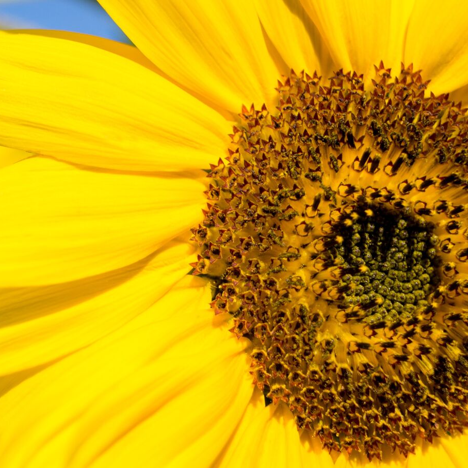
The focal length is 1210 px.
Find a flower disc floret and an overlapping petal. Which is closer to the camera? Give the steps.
Flower disc floret: at (378, 258), depth ≈ 25.5 cm
Overlapping petal: at (27, 228), depth ≈ 21.3 cm
Compare the depths: 21.3 < 25.5
Closer to the camera: overlapping petal
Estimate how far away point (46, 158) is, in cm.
22.0
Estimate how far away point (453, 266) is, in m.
0.258
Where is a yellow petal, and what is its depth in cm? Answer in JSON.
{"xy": [57, 96], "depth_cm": 21.4}
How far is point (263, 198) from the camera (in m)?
0.243
